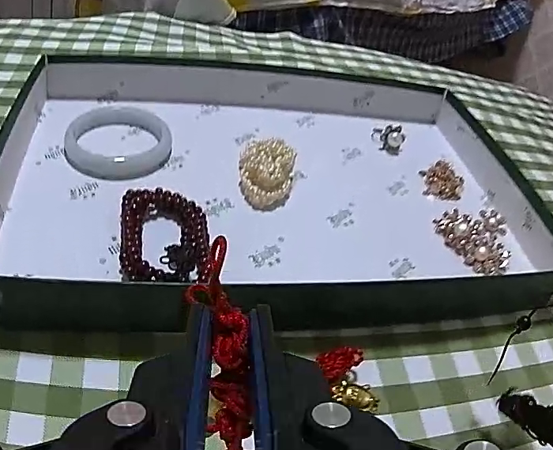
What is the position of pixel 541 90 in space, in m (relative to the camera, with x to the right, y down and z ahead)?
(0.992, -0.478, 1.570)

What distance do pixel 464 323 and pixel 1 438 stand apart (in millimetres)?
228

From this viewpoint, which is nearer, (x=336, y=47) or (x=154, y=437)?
(x=154, y=437)

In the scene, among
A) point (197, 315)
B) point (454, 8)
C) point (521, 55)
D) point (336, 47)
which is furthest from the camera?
point (521, 55)

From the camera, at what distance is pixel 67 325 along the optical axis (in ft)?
0.632

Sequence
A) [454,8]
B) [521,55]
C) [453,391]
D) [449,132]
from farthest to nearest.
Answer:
1. [521,55]
2. [454,8]
3. [449,132]
4. [453,391]

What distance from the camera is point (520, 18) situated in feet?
4.229

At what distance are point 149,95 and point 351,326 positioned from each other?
0.224 metres

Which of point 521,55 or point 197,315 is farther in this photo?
point 521,55

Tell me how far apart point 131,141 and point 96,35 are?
0.185 m

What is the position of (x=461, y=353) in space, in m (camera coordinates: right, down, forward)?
(0.095, 0.066, 0.232)

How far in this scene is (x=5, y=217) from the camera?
232 mm

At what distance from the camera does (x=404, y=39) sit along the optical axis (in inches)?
37.06

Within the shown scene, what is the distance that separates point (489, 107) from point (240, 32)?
0.297 m

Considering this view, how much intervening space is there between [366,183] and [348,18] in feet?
1.763

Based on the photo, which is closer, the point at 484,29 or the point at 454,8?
the point at 454,8

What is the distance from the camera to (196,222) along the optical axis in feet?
0.824

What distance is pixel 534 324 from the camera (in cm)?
25.6

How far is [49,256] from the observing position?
0.222 m

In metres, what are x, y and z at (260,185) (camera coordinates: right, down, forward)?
(-0.009, -0.023, 0.284)

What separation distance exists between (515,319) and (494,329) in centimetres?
2.0

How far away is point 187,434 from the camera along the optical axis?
0.254 ft

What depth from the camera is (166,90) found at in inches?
13.53
